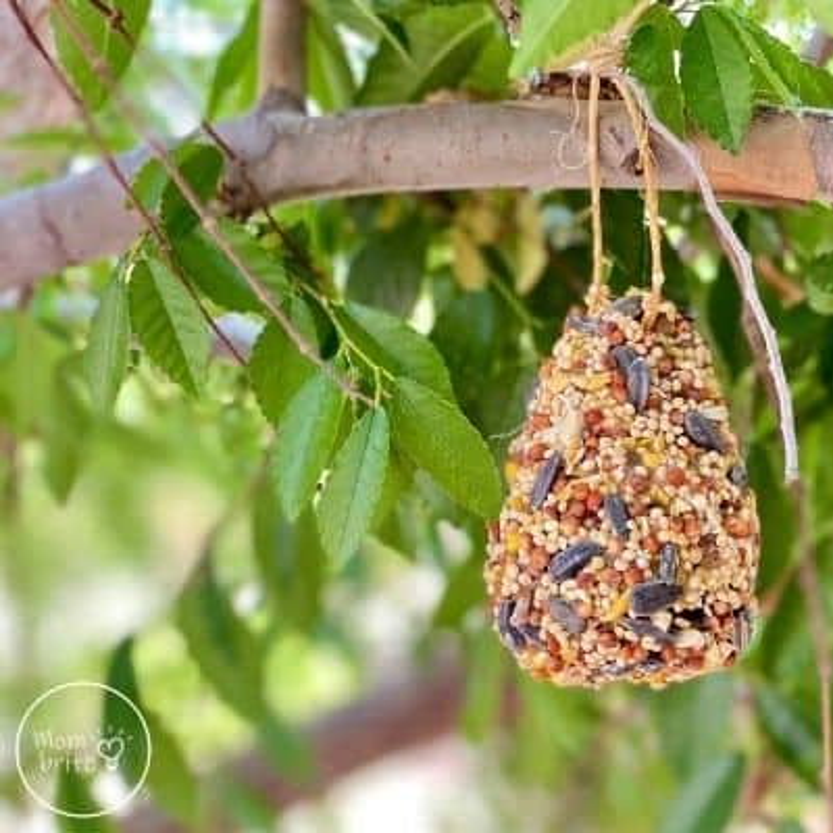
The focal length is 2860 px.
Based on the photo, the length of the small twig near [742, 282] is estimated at 9 cm.
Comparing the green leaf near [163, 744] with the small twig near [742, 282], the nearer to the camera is the small twig.
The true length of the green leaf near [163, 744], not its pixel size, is 5 cm.
